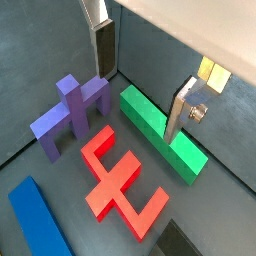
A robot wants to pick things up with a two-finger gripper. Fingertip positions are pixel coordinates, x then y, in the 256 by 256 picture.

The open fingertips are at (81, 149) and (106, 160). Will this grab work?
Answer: No

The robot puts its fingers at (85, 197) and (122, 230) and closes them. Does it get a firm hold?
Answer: No

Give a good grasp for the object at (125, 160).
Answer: [[105, 165], [139, 195]]

